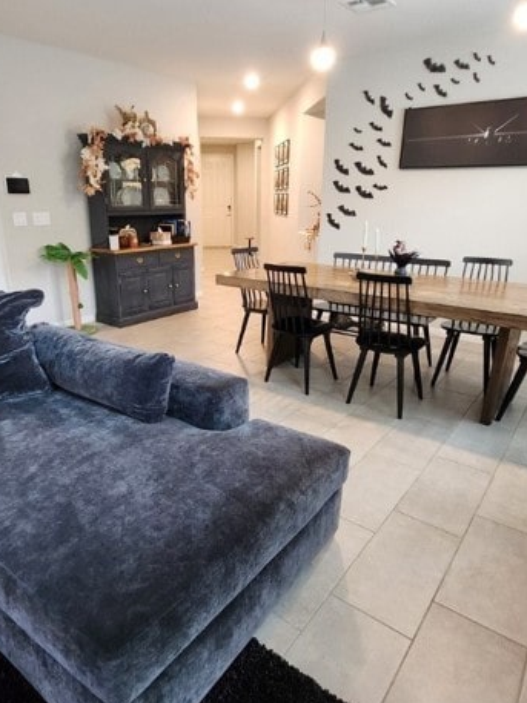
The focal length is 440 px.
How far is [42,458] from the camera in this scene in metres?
1.51

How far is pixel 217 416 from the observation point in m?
1.77

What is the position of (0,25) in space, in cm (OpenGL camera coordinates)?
(-224, 278, -364)

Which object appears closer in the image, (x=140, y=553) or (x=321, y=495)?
(x=140, y=553)

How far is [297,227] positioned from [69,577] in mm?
6155

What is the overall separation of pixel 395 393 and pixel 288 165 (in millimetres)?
4940

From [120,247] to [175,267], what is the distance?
75cm

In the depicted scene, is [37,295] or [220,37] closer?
[37,295]

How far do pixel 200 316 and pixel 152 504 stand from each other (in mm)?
4191

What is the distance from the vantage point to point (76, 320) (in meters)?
4.75

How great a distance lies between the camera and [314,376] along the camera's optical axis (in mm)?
3604

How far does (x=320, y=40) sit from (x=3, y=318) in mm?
3779

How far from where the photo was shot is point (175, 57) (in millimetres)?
4545

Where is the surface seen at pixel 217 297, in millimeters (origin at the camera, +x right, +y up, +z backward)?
(-687, 792, -6370)

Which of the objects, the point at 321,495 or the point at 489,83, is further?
the point at 489,83

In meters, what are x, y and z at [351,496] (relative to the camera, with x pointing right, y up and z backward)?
(0.41, -0.69, -2.16)

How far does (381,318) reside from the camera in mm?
2995

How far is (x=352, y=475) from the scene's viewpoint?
2325 millimetres

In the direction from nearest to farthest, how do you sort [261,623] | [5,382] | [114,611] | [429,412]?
[114,611] → [261,623] → [5,382] → [429,412]

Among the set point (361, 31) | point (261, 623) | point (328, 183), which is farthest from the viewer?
point (328, 183)

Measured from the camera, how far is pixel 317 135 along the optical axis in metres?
5.86

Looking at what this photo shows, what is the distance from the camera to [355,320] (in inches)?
162

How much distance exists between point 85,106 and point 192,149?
141cm
